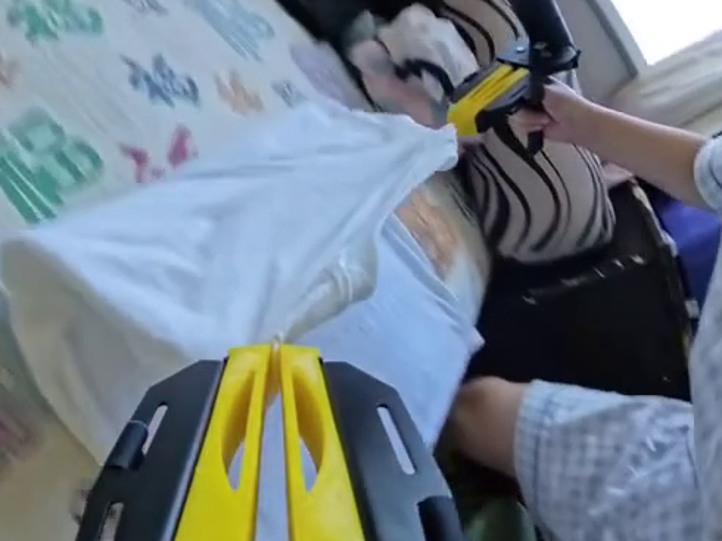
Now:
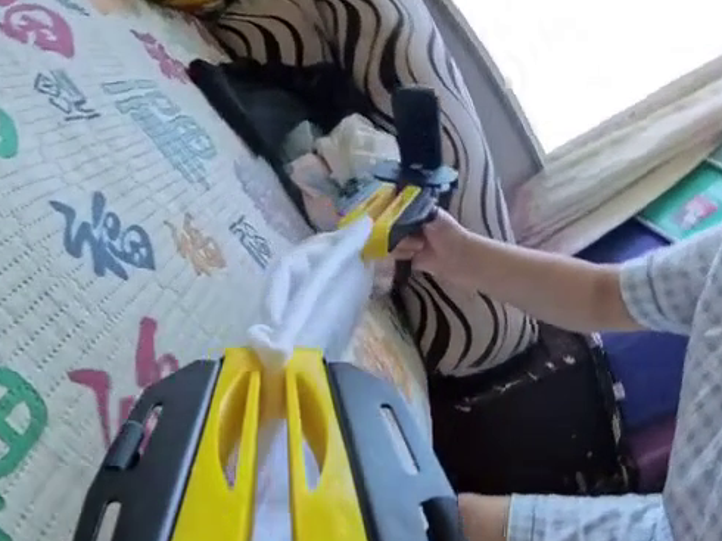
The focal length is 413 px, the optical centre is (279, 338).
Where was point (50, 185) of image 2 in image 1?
[127, 51]
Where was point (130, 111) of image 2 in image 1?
[195, 7]
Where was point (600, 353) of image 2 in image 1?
[671, 254]
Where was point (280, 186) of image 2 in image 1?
[340, 65]
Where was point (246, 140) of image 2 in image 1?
[308, 28]
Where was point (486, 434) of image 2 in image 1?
[552, 329]
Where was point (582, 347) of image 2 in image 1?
[652, 247]
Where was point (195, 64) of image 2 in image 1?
out of view
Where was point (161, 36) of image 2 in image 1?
out of view
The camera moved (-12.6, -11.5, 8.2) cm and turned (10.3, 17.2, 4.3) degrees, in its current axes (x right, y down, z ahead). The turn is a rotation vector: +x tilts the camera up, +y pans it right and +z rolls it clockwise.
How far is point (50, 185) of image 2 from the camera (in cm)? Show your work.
Match in image 1: (127, 51)
Lens distortion: too large to triangulate
Estimated depth ≈ 25.3 cm
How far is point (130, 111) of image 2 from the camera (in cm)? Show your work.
Match in image 1: (195, 7)
Lens distortion: too large to triangulate
Estimated depth ≈ 37.6 cm
